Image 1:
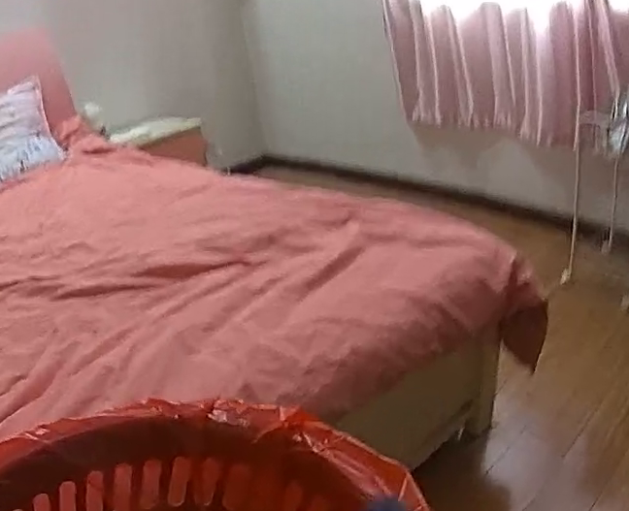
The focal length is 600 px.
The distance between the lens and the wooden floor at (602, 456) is 1.21 meters.
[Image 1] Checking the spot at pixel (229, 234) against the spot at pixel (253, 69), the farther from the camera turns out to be the spot at pixel (253, 69).
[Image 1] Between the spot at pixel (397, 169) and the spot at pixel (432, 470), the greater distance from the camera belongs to the spot at pixel (397, 169).
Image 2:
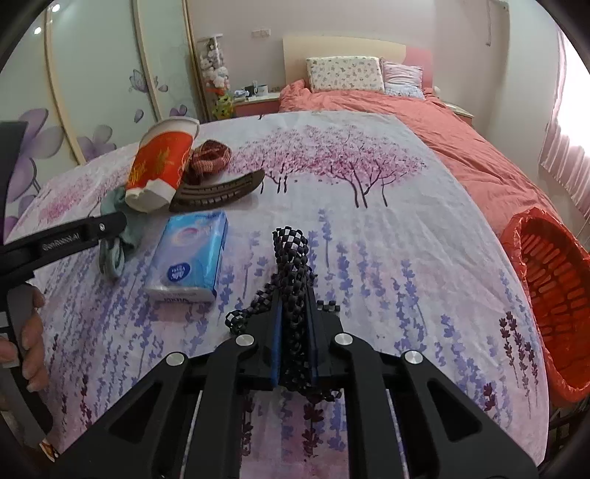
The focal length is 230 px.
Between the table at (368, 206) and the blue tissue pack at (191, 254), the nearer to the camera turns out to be the blue tissue pack.
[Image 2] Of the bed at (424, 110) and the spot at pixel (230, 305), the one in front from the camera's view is the spot at pixel (230, 305).
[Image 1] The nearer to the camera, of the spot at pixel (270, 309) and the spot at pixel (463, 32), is the spot at pixel (270, 309).
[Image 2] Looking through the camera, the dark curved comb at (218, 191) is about 0.21 meters away.
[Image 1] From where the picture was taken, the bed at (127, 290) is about 1.08 meters away.
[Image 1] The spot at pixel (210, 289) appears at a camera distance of 1.04 meters.
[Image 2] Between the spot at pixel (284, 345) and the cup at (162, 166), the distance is 0.18 meters.
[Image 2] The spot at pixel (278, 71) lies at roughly 1.75 meters from the camera.
